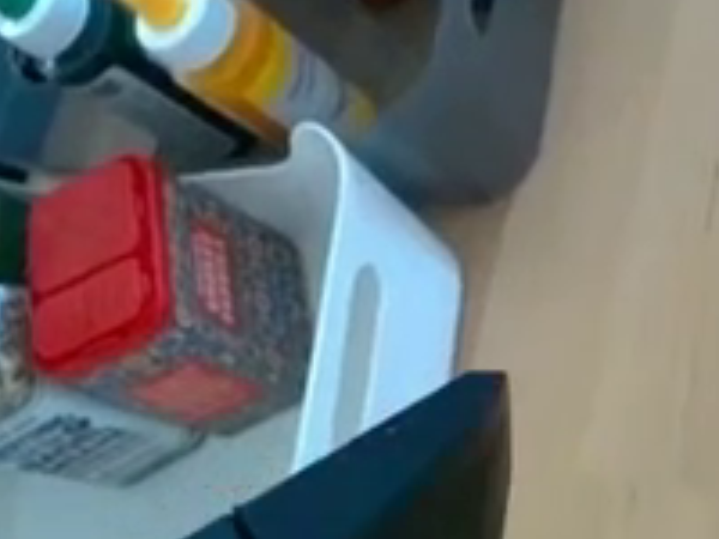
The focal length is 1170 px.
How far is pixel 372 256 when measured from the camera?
353 millimetres

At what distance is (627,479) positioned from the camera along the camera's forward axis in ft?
1.15

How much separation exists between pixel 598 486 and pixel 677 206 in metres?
0.09

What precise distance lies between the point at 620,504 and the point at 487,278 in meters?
0.09

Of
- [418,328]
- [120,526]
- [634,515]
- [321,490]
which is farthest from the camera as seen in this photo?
[120,526]

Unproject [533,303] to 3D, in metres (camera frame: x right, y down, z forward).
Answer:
(0.058, 0.012, 0.390)

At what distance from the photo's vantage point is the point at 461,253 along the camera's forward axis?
41.3 cm

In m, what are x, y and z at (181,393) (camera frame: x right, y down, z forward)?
(-0.053, 0.039, 0.398)

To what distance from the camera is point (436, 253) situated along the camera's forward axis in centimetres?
38.6

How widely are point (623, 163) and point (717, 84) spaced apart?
0.04 m

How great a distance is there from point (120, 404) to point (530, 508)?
0.432ft

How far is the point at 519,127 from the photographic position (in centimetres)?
39.8

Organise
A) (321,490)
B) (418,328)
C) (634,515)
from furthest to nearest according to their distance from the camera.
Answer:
(418,328)
(634,515)
(321,490)

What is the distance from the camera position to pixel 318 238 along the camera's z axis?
1.416 ft

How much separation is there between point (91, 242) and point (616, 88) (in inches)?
6.91

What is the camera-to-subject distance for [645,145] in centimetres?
38.6

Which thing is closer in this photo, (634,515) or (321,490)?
(321,490)

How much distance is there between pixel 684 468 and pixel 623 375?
0.04m

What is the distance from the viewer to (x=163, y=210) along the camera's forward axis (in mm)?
386

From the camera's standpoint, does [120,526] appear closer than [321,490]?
No

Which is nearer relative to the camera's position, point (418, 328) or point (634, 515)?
point (634, 515)

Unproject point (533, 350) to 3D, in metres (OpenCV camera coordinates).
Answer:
(0.057, 0.027, 0.385)

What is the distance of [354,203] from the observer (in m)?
0.34
